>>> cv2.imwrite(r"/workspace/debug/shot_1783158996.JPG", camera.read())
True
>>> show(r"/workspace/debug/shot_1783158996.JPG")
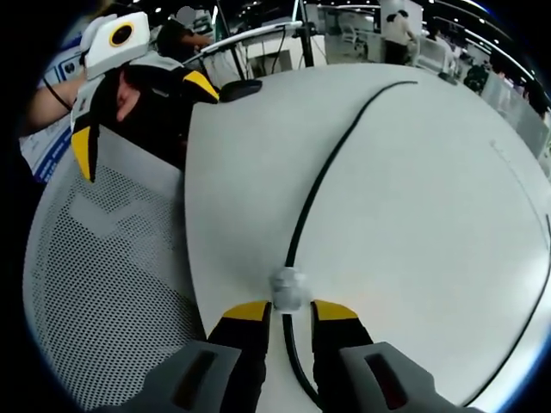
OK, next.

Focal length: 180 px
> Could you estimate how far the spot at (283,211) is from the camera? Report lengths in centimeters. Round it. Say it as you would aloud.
sixteen centimetres
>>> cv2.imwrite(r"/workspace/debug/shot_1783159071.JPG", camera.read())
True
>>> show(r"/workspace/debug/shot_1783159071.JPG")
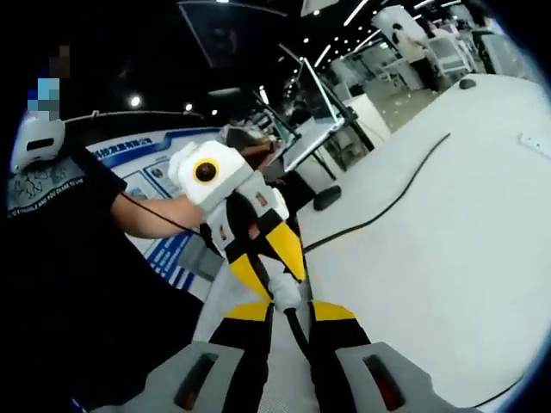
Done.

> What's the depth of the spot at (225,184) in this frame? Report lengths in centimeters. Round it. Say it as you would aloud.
seventeen centimetres
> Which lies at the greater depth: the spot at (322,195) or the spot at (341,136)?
the spot at (341,136)
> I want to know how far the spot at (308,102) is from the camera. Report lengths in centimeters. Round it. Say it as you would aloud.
sixty-six centimetres
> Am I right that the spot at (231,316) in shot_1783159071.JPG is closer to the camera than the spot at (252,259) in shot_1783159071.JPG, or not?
yes
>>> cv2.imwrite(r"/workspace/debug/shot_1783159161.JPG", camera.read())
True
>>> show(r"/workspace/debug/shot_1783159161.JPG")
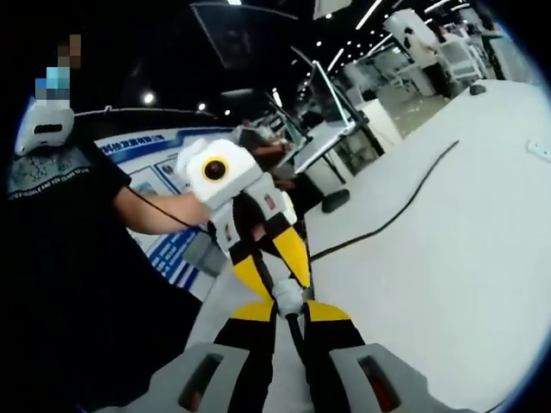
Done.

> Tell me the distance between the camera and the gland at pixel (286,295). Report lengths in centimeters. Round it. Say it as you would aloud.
eleven centimetres
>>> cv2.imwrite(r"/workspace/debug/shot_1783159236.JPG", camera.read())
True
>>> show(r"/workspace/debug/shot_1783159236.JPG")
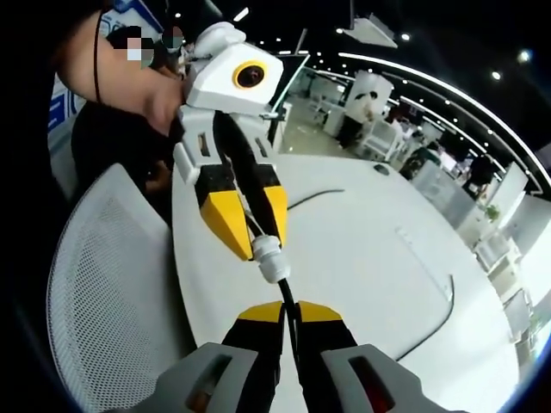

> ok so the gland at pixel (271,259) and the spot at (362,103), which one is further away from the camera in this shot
the spot at (362,103)
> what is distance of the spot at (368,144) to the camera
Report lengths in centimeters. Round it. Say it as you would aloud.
two hundred forty-seven centimetres
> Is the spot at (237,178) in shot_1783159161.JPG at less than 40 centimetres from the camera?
yes
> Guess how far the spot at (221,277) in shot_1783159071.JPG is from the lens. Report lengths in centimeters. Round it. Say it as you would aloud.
thirty-one centimetres
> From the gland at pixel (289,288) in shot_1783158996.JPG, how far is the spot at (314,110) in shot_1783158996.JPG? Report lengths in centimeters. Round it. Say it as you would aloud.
twenty-five centimetres
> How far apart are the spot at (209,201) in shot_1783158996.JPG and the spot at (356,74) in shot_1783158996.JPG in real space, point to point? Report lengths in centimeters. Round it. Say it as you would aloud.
forty-five centimetres
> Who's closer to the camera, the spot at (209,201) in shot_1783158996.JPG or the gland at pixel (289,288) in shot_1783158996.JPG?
the gland at pixel (289,288) in shot_1783158996.JPG
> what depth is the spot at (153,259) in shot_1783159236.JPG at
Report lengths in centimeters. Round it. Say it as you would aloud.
twenty-four centimetres
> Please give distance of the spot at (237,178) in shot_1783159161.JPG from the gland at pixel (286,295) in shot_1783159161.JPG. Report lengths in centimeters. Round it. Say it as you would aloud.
twelve centimetres
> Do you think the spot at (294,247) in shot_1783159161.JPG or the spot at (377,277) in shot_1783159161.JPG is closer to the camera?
the spot at (294,247) in shot_1783159161.JPG
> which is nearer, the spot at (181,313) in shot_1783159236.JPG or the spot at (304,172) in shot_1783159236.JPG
the spot at (181,313) in shot_1783159236.JPG
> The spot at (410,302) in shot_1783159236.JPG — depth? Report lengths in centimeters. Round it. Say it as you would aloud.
thirty-one centimetres
